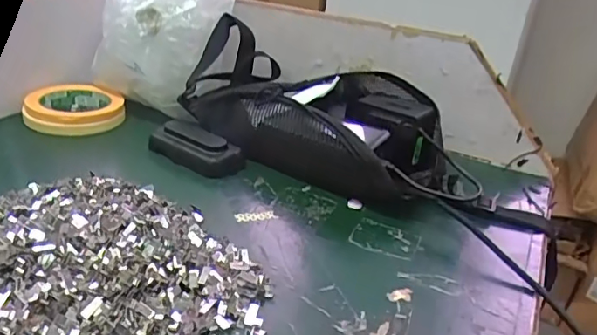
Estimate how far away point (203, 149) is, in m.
0.538
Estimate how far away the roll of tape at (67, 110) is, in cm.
64.5
